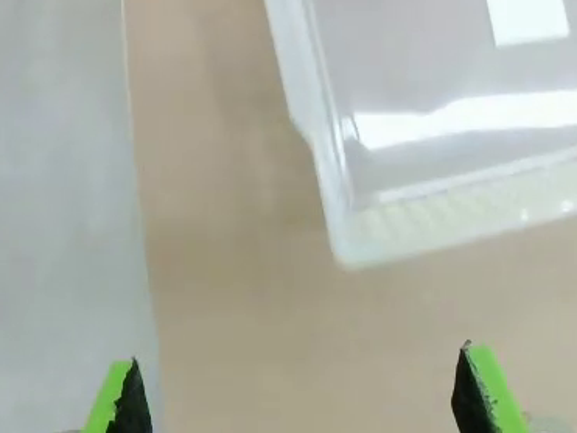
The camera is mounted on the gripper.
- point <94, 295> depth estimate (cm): 116.1
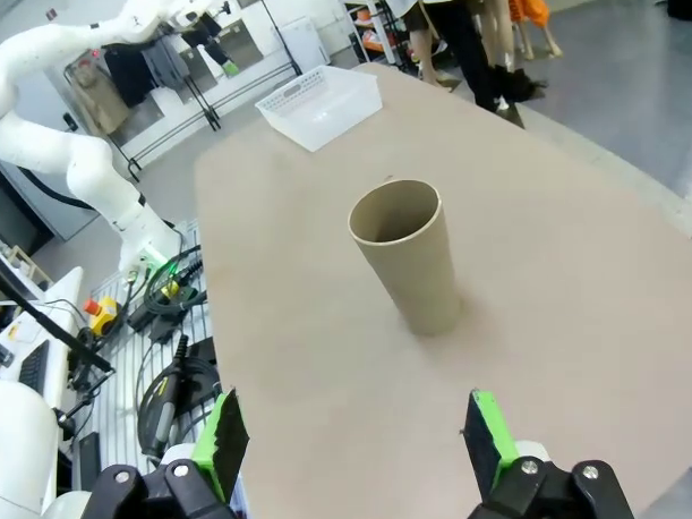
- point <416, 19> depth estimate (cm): 210.0
